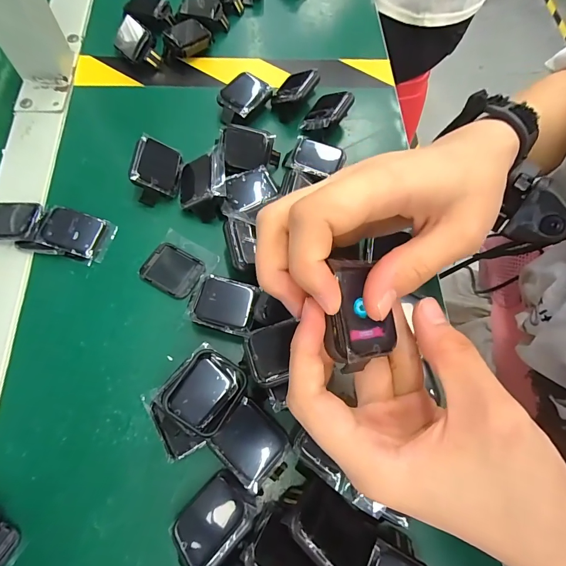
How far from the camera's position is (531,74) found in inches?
59.93

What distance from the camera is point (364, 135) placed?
0.357 meters

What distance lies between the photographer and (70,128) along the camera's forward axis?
299mm

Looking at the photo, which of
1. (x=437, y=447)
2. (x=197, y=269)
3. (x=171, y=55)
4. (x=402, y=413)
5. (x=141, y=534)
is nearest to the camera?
(x=437, y=447)

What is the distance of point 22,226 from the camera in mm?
252

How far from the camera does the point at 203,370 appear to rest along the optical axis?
216 millimetres

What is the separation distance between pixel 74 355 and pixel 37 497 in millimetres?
80

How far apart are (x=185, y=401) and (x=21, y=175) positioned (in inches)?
8.65

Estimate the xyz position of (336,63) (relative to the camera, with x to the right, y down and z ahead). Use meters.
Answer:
(0.053, -0.220, 0.351)

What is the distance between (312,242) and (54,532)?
8.44 inches

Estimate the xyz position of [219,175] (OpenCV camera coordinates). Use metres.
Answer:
(-0.047, -0.079, 0.258)

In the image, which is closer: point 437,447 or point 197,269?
point 437,447

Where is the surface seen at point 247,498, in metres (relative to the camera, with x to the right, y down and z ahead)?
(-0.019, 0.118, 0.192)

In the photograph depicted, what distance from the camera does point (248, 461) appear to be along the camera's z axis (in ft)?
0.656

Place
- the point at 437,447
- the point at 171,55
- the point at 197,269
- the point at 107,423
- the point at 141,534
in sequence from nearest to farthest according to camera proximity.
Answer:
the point at 437,447 < the point at 141,534 < the point at 107,423 < the point at 197,269 < the point at 171,55

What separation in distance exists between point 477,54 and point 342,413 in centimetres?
187.5

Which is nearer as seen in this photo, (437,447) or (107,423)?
(437,447)

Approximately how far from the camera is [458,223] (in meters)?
0.149

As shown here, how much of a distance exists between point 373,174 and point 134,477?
0.212 metres

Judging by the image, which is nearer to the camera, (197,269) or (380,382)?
(380,382)

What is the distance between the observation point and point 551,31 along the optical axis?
153.8cm

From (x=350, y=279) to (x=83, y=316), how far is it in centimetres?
18.8

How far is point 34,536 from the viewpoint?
19.3cm
